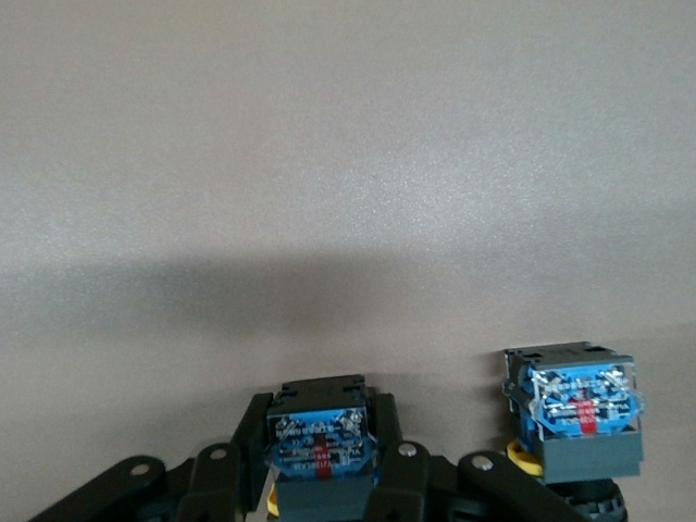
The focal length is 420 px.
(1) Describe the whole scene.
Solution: Most of the view is a bare, slightly shiny grey surface with a soft dark shadow across it. Along the bottom are black mechanical parts with round fasteners, holding two devices with blue interiors and red marks. Small bits of yellow show beside the devices.
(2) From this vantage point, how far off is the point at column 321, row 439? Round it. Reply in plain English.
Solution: 13 centimetres or so.
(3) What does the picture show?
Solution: It shows black gripper parts with two blue, clear-cased devices along the bottom edge, against a plain grey surface.
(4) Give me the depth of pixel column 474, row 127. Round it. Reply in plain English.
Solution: 16 centimetres from the camera.
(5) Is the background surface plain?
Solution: Yes, it is a plain greyish surface.
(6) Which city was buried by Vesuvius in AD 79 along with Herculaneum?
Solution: Pompeii
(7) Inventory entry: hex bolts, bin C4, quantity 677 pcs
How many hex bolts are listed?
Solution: 677 pcs
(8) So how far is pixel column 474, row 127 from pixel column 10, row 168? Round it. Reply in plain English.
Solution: Approximately 18 centimetres.
